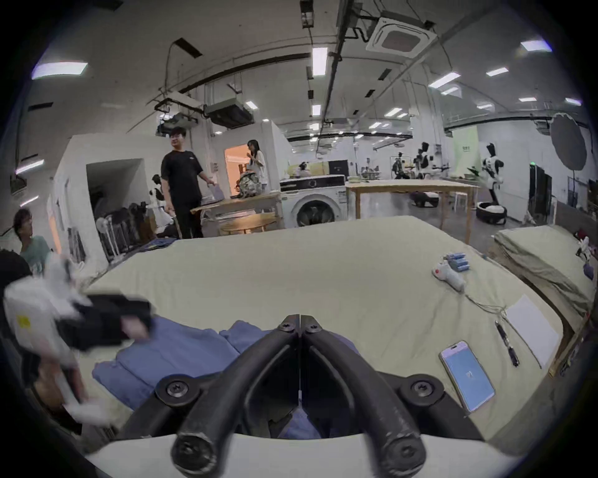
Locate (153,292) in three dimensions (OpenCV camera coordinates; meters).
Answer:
(-0.577, 0.213, 0.524)

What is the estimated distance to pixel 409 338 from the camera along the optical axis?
0.285 m

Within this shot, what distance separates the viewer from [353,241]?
80.0 centimetres

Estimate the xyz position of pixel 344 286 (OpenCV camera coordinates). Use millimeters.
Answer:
(135, 139, 496)

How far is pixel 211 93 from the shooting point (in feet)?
14.765

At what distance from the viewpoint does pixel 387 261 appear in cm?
58.4

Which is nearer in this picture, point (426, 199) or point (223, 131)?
point (426, 199)

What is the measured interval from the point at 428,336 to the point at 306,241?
0.683m

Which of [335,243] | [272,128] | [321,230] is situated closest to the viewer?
[335,243]

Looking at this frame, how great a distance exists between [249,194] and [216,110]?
452.5 centimetres

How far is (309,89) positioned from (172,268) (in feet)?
30.094

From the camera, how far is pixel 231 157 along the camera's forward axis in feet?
20.222

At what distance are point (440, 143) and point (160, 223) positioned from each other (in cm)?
957.4

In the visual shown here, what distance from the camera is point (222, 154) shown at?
5943mm

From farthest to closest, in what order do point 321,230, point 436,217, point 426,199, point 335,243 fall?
point 426,199
point 436,217
point 321,230
point 335,243

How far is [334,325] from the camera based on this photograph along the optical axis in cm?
36.8

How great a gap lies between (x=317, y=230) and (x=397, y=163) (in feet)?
21.485

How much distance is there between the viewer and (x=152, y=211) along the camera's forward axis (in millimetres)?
3887

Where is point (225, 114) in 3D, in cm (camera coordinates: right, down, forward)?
(-229.3, -390.4, 437.1)

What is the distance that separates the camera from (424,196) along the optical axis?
337.7 centimetres

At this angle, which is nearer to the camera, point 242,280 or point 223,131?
point 242,280

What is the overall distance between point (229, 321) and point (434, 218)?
3726mm

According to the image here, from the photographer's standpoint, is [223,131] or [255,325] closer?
[255,325]
